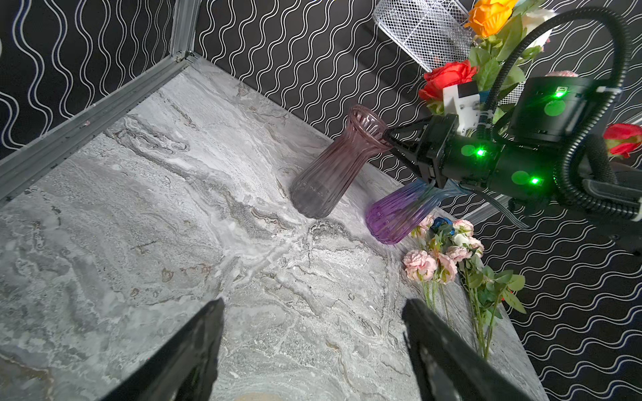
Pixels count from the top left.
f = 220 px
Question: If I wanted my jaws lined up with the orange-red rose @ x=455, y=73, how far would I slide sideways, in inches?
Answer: About 8.6 in to the right, I think.

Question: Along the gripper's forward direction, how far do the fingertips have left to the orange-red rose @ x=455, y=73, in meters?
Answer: Something like 0.327 m.

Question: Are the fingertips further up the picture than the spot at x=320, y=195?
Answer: No.

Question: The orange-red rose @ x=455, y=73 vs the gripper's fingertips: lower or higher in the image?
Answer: The orange-red rose @ x=455, y=73 is higher in the image.

